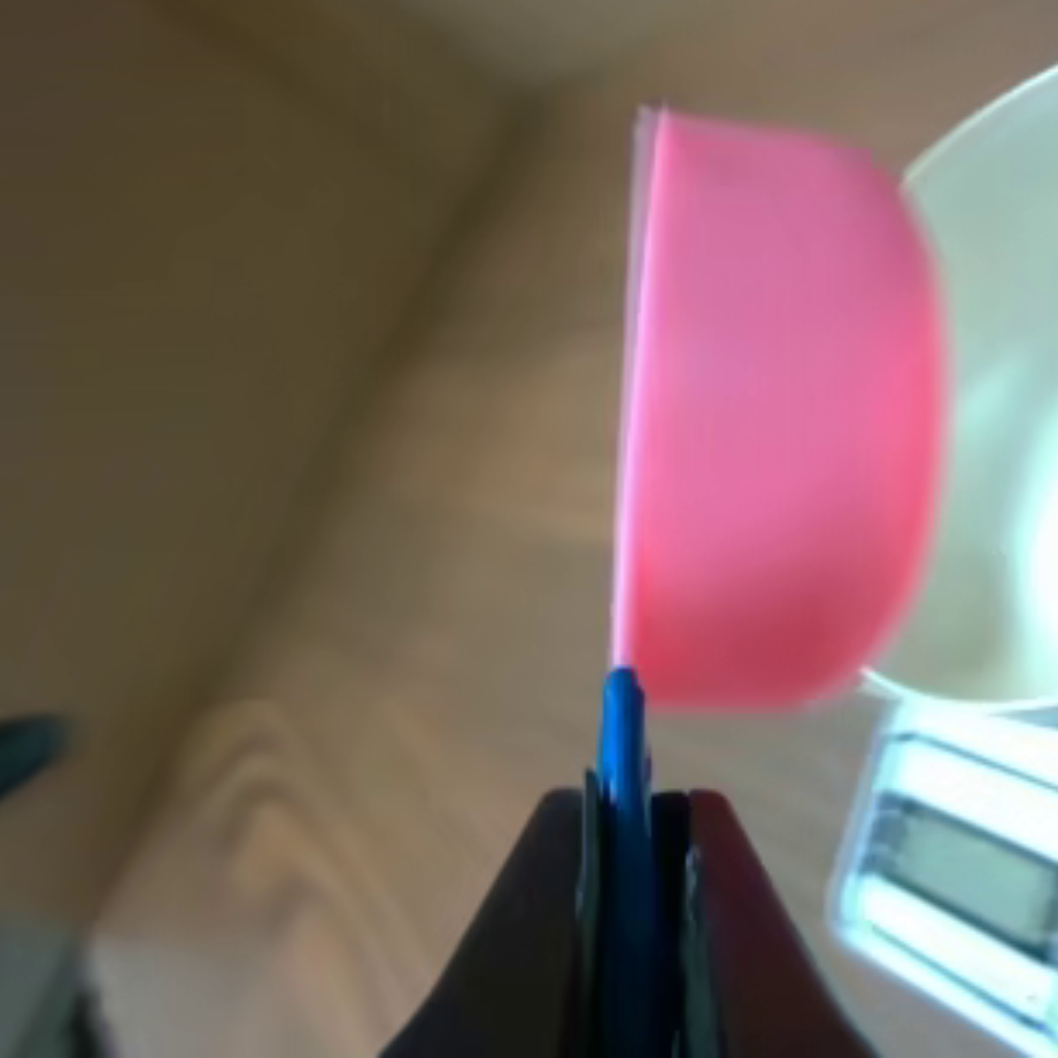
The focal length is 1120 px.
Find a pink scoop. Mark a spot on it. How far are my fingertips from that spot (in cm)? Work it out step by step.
Where the fingertips would meet: pixel (637, 845), depth ≈ 9.5 cm
Pink scoop: pixel (784, 391), depth ≈ 10.8 cm
Ahead = object depth - fingertip depth = 10.8 - 9.5 = 1.3 cm
Right of the fingertips ≈ 1.4 cm
Down from the fingertips ≈ -3.9 cm
Straight-line distance = sqrt(ahead^2 + right^2 + down^2) = sqrt(1.3^2 + 1.4^2 + (-3.9)^2) = 4.3 cm
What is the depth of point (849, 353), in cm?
10.9
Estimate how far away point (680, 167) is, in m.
0.114
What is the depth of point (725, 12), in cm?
74.2
